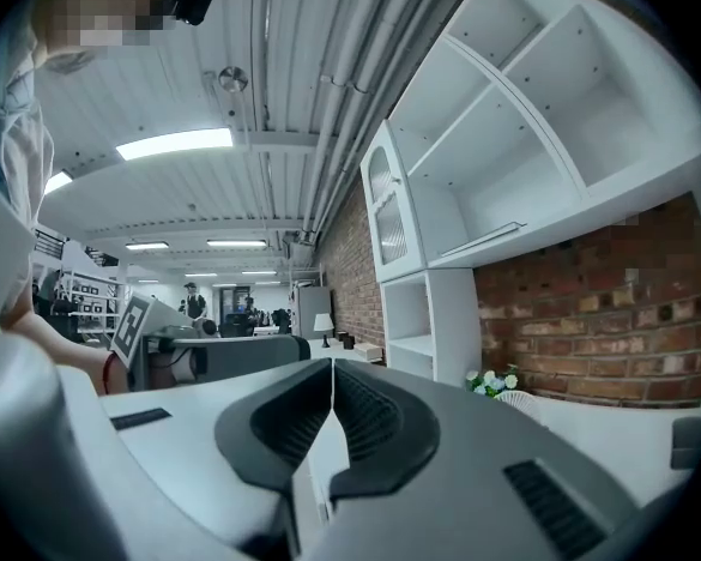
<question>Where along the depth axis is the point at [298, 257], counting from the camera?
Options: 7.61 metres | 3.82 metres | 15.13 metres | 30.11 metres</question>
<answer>3.82 metres</answer>
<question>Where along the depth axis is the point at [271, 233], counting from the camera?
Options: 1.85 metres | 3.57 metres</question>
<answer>3.57 metres</answer>
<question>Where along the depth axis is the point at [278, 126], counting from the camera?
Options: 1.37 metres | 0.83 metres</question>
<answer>1.37 metres</answer>
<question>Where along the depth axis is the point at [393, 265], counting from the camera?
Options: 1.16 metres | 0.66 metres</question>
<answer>0.66 metres</answer>
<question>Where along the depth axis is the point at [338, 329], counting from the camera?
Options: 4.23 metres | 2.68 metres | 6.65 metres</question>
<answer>2.68 metres</answer>
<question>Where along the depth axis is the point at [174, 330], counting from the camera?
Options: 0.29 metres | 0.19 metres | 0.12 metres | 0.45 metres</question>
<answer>0.12 metres</answer>
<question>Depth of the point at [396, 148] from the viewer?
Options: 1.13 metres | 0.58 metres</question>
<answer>0.58 metres</answer>
